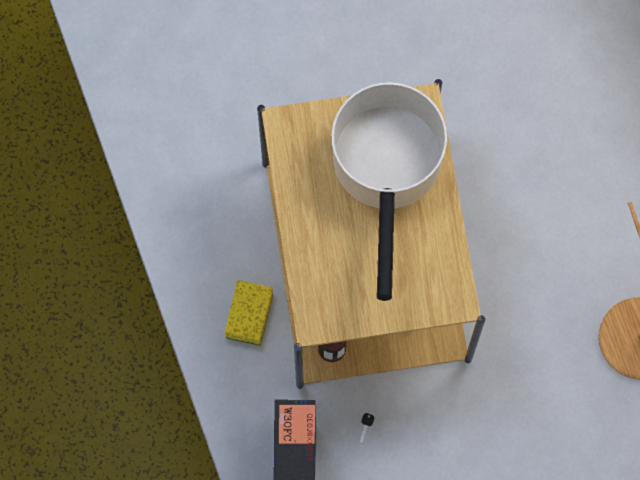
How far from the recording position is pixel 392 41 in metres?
3.350

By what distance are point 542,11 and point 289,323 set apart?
69.3cm

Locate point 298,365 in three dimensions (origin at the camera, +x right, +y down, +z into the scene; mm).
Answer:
(-33, 191, 3017)

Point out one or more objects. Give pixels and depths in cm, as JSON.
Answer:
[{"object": "pot", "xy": [388, 156], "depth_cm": 300.1}]

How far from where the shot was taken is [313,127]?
3.018 metres

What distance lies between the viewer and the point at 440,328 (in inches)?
126.10

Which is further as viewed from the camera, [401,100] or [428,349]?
[428,349]

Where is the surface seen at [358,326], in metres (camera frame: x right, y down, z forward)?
(0.057, 0.128, 2.932)

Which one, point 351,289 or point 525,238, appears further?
point 525,238

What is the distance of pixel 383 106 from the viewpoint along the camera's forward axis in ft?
9.908

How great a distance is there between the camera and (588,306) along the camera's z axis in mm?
3221

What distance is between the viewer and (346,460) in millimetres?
3152

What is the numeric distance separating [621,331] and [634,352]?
4.0 cm

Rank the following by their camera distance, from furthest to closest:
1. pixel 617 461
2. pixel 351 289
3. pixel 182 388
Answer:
pixel 182 388
pixel 617 461
pixel 351 289

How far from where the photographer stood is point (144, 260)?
3.244 m

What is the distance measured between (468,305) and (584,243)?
15.28 inches

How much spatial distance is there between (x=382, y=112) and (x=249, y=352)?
1.533ft

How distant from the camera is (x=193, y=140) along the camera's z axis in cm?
330.1
